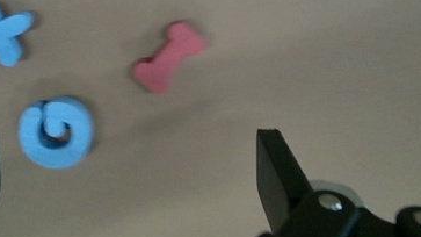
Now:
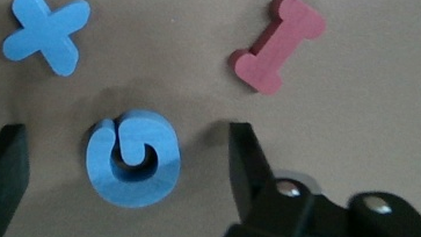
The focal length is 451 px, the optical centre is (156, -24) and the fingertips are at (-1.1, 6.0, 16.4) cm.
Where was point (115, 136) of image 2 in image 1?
[40, 114]
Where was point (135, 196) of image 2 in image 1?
[54, 160]
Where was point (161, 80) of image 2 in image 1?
[81, 76]
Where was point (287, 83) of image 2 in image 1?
[172, 86]
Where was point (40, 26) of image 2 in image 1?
out of view
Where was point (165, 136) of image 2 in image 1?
[78, 117]
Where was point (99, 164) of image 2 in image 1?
[28, 134]
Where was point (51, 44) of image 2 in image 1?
out of view
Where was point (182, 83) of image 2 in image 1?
[96, 79]
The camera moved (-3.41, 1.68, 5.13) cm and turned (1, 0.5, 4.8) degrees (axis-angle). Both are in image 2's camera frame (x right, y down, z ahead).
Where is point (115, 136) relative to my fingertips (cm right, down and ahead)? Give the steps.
In image 1: (40, 114)
Lens distortion: small
Without the rotation = (40, 114) rotated by (-1, -0.5, -4.8) degrees = (48, 132)
Parallax in x = 48 - 115 = -67 px
Pixels from centre = 48 - 156 = -108 px
Depth = (focal length · move right - pixels from centre · move ahead) / parallax = (451 · (-3.41) - (-108) · 5.13) / (-67) = (-1537.91 - (-554.04)) / (-67) = -983.87 / (-67) = 14.7 cm
Right of the camera = (x - centre x) · depth / focal length = (115 - 156) · 14.7 / 451 = -1.3 cm
Down from the camera = (y - centre y) · depth / focal length = (136 - (-24)) · 14.7 / 451 = 5.2 cm
Offset = (right, down, depth) - fingertips = (-1.3, 5.2, 14.7) - (-1.1, 6.0, 16.4) = (-0.2, -0.8, -1.7) cm
Between the fingers? yes
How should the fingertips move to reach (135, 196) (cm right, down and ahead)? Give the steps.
In image 1: (54, 160)
Lens distortion: small
Without the rotation = (54, 160) rotated by (-1, -0.5, -4.8) degrees = (65, 178)
Parallax in x = 65 - 135 = -70 px
Pixels from centre = 65 - 156 = -91 px
Depth = (focal length · move right - pixels from centre · move ahead) / parallax = (451 · (-3.41) - (-91) · 5.13) / (-70) = (-1537.91 - (-466.83)) / (-70) = -1071.08 / (-70) = 15.3 cm
Right of the camera = (x - centre x) · depth / focal length = (135 - 156) · 15.3 / 451 = -0.7 cm
Down from the camera = (y - centre y) · depth / focal length = (196 - (-24)) · 15.3 / 451 = 7.5 cm
Offset = (right, down, depth) - fingertips = (-0.7, 7.5, 15.3) - (-1.1, 6.0, 16.4) = (0.4, 1.5, -1.1) cm
Between the fingers? maybe
